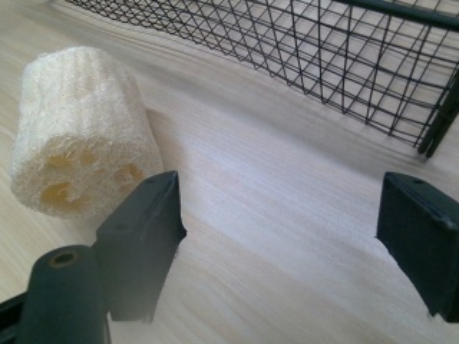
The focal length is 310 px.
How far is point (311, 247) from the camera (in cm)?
14.9
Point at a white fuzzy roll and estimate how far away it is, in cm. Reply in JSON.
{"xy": [86, 152], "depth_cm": 13.6}
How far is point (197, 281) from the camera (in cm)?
15.5
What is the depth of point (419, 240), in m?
0.08
